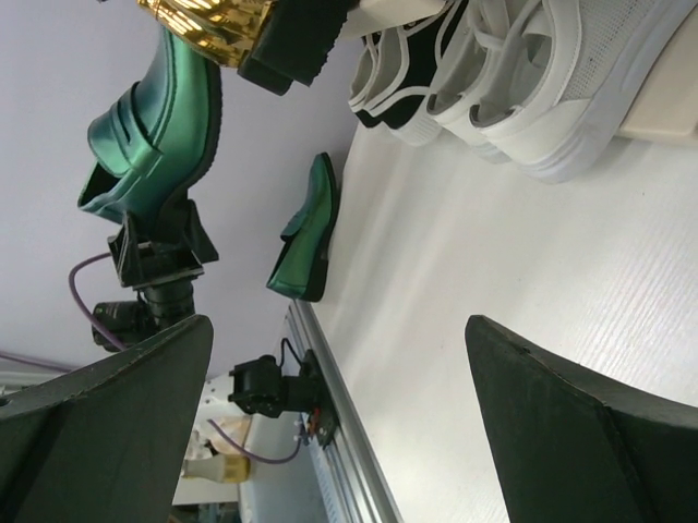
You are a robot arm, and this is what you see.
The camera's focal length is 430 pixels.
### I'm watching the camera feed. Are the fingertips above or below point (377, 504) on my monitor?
Above.

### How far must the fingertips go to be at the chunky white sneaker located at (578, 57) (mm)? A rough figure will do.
238 mm.

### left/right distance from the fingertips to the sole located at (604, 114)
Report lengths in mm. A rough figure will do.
Right 175 mm.

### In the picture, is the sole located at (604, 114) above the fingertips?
Yes.

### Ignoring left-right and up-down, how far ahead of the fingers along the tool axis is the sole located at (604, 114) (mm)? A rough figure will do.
177 mm.

